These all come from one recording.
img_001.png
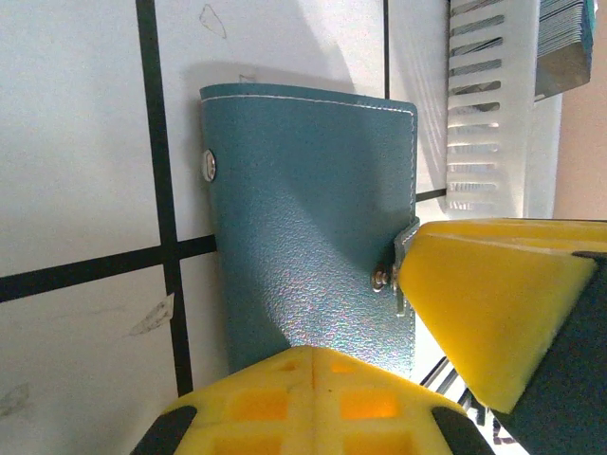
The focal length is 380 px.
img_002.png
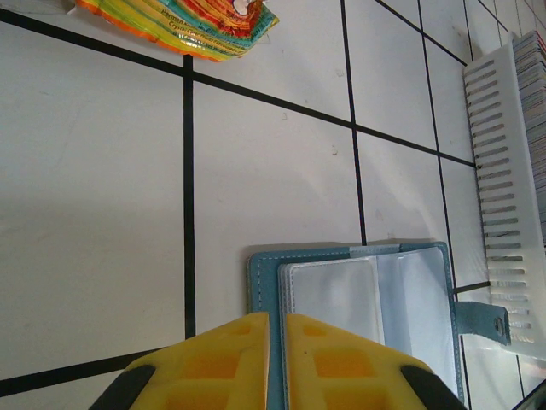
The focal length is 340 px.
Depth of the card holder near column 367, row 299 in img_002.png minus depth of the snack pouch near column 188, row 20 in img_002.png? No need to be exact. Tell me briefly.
2 inches farther.

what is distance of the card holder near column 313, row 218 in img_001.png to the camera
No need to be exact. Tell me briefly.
Its depth is about 3 inches.

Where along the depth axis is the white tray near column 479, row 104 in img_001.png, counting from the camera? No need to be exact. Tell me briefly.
Close to 7 inches.

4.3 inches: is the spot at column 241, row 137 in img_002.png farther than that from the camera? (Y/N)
Y.

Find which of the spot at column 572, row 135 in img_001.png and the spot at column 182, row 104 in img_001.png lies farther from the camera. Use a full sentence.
The spot at column 572, row 135 in img_001.png is further away.

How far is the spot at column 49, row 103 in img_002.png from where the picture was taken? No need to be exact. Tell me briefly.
Depth: 4 inches.

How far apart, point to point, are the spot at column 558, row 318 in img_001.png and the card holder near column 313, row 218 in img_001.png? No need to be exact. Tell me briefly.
2 inches

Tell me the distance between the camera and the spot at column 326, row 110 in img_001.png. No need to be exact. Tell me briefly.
That's 3 inches.

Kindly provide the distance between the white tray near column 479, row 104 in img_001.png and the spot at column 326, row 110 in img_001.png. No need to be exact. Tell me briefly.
Looks like 5 inches.

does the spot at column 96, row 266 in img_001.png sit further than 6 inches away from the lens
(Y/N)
N.

